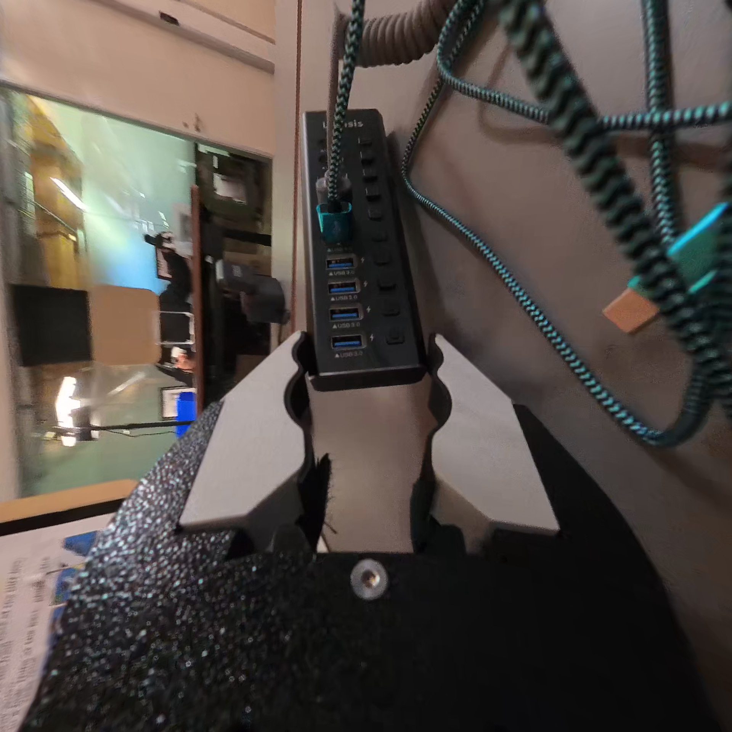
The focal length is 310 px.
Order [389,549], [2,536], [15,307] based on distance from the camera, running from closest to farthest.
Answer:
1. [389,549]
2. [2,536]
3. [15,307]

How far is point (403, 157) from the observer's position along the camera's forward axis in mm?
171

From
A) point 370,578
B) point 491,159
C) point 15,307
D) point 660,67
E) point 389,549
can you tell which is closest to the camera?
point 370,578

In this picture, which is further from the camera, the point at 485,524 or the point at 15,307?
the point at 15,307

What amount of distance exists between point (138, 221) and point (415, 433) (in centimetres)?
408.2

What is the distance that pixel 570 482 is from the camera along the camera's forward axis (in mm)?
69

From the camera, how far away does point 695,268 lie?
58mm

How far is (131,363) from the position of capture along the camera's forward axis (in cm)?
136.9

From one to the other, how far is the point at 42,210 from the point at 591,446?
447.7cm

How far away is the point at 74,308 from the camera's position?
1217mm

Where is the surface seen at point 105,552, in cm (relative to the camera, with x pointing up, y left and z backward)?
(-3.4, 4.8, -5.6)

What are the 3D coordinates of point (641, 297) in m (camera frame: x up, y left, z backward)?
(0.015, -0.060, -0.067)

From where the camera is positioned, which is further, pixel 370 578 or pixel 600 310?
pixel 600 310

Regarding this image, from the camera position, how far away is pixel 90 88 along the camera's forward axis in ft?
9.272

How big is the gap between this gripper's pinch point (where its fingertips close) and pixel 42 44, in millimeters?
4678

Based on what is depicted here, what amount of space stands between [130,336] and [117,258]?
2.457 metres

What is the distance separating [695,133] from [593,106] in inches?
1.07

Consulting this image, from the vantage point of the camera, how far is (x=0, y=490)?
9.207ft

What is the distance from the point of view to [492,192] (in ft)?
0.404

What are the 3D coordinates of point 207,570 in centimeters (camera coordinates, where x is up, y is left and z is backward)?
(-3.6, 2.8, -5.4)

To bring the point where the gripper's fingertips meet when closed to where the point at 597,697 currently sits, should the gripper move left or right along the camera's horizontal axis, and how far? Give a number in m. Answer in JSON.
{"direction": "right", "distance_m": 0.029}

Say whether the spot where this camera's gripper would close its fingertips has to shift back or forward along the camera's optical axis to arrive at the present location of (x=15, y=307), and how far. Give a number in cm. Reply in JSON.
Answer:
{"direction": "forward", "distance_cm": 90.5}

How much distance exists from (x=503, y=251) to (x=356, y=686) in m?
0.129

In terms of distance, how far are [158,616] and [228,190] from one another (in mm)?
4292

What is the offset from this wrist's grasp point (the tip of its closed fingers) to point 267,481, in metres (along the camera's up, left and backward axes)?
(-0.041, 0.022, 0.083)

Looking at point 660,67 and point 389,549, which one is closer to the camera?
point 660,67

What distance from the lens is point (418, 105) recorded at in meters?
0.165
